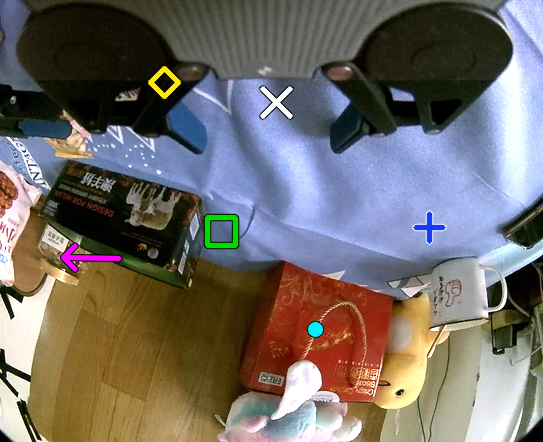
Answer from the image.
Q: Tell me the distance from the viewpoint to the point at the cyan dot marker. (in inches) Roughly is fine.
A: Roughly 13 inches from the viewpoint.
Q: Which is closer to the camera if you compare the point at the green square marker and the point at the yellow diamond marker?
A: Closer: the point at the yellow diamond marker
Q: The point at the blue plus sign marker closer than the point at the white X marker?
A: Nope.
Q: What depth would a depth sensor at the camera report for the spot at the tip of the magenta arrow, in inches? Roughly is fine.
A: It's roughly 13 inches from the lens.
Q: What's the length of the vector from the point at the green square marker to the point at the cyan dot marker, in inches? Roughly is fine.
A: 7 inches or so.
